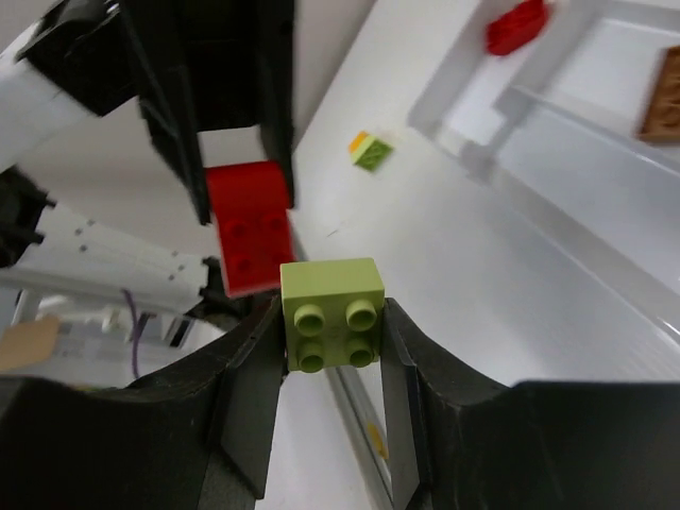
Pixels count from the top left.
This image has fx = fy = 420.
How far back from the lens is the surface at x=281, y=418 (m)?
0.58
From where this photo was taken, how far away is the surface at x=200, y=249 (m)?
0.87
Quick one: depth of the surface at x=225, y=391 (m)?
0.07
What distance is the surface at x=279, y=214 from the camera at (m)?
0.18
